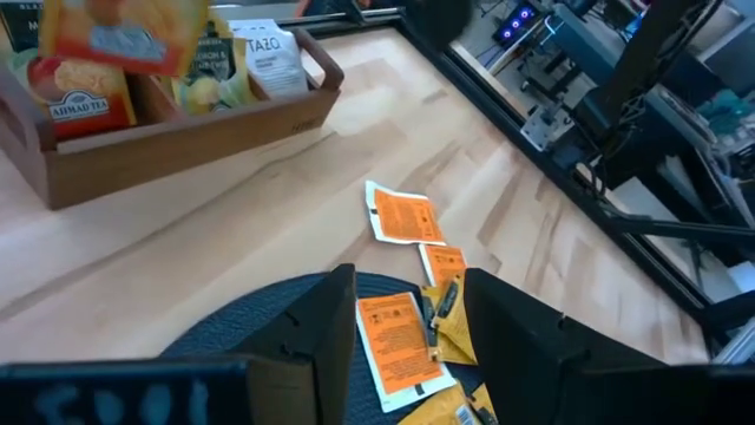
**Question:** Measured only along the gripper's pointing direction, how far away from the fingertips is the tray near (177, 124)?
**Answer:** 6.2 inches

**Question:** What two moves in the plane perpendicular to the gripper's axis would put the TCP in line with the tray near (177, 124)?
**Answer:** left by 5.7 inches, up by 1.1 inches

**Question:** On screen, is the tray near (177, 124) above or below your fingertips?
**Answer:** above

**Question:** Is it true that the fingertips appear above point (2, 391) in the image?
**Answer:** yes

